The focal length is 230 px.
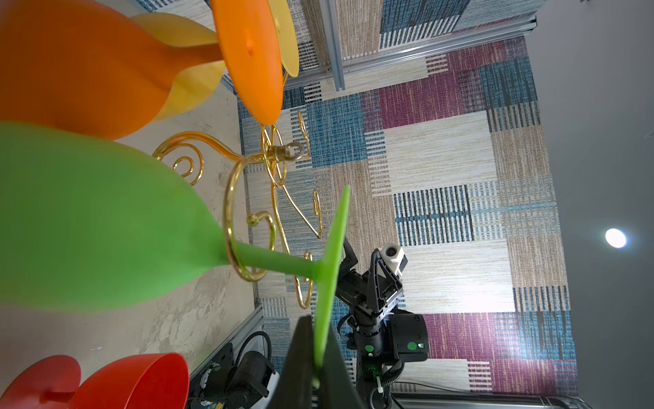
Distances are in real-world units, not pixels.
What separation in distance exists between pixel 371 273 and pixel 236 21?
316 mm

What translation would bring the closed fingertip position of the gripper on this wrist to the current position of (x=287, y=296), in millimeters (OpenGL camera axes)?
(-92, -277, -723)

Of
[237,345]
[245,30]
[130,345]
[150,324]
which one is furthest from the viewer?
[237,345]

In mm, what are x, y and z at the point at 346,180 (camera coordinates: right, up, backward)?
(110, 54, -779)

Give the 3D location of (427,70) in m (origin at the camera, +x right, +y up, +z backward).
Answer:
(0.365, 0.384, -0.736)

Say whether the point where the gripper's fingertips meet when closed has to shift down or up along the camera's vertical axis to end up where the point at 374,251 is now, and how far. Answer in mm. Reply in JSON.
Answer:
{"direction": "down", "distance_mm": 25}

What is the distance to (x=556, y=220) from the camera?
2.111 ft

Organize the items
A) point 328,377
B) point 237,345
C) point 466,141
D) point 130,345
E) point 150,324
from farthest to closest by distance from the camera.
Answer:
point 466,141, point 237,345, point 150,324, point 130,345, point 328,377

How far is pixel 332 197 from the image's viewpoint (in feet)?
2.589

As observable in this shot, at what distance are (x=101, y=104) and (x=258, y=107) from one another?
8.8 centimetres

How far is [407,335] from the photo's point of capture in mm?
389

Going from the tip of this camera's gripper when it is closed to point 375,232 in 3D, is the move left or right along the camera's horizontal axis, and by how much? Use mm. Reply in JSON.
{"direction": "right", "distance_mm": 203}

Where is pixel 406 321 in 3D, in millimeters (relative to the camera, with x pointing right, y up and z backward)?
(161, -201, -398)

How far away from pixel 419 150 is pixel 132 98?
0.748m

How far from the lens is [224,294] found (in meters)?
0.628

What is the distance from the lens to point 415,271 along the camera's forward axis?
2.379ft

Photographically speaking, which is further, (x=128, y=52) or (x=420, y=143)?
(x=420, y=143)

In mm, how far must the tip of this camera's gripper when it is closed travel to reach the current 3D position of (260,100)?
106

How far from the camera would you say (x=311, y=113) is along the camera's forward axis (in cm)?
81.4

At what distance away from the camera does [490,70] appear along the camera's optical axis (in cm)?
69.7

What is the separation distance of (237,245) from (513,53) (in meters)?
0.963

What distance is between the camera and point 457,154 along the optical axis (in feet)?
2.311

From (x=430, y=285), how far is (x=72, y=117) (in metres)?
0.826

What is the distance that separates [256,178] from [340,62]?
0.460m

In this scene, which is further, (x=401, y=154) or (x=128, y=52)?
(x=401, y=154)

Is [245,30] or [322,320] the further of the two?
[245,30]

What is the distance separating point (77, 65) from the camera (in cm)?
11.7
